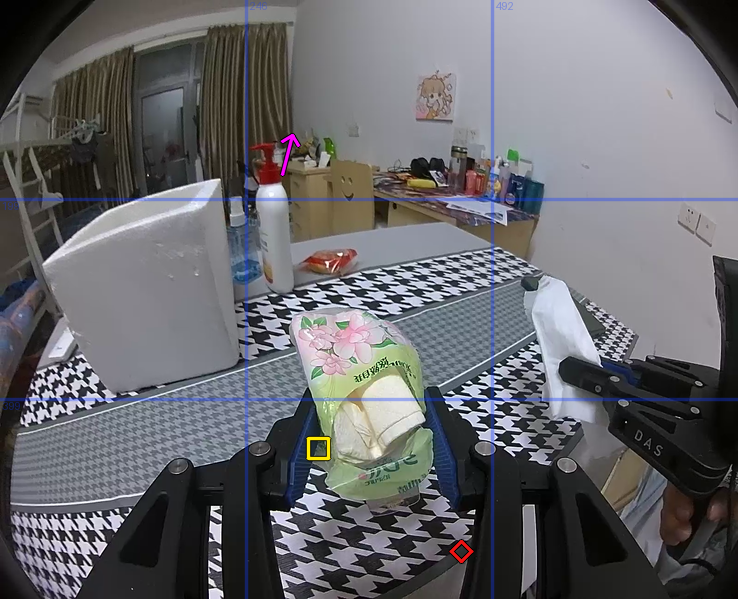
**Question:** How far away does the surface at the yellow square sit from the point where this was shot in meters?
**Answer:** 0.10 m

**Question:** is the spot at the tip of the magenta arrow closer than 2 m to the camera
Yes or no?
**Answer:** No

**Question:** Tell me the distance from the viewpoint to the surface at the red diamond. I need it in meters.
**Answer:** 0.13 m

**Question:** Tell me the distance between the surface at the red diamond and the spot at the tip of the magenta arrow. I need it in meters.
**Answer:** 3.99 m

